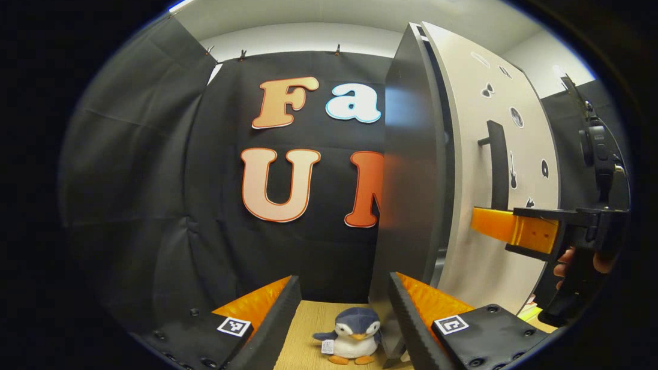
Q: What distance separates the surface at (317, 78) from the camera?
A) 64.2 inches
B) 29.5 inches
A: B
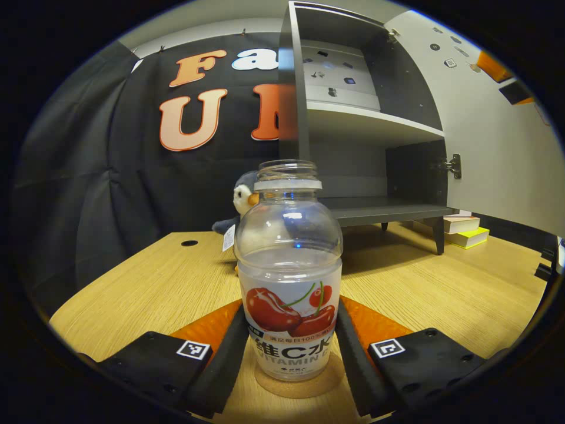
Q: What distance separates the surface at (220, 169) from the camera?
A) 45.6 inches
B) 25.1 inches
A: B
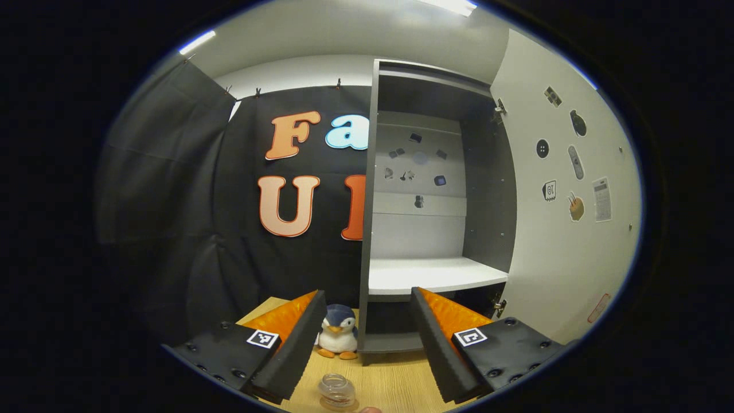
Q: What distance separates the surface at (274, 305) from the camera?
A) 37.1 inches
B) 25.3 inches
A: B
